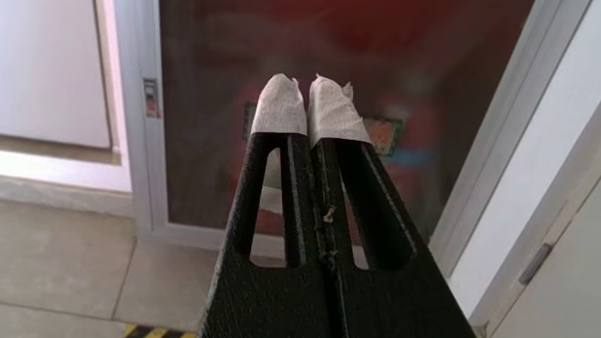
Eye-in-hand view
> What depth would a depth sensor at the camera report for the surface at (481, 199)?
approximately 1.084 m
> checking depth order, the surface at (440, 95) or the surface at (87, 286) nearer the camera?
the surface at (440, 95)
> Distance of the surface at (557, 185) from the lens?
approximately 0.845 m
> Does the surface at (68, 300) fall at a range of less than 0.57 m from the camera?
nope
